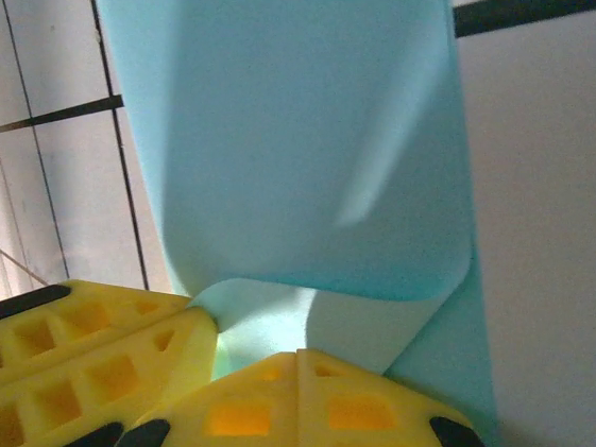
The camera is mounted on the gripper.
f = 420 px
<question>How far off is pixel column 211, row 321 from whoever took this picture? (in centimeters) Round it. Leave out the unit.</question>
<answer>11</answer>
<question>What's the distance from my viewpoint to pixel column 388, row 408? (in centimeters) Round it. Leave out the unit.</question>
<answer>7</answer>
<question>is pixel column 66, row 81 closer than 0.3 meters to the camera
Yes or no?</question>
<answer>yes</answer>
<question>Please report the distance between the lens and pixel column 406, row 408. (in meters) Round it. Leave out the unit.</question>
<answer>0.07</answer>
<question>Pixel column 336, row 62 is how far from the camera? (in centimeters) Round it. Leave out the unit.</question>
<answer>7</answer>
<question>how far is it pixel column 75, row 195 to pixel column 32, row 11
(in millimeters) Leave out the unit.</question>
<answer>77</answer>
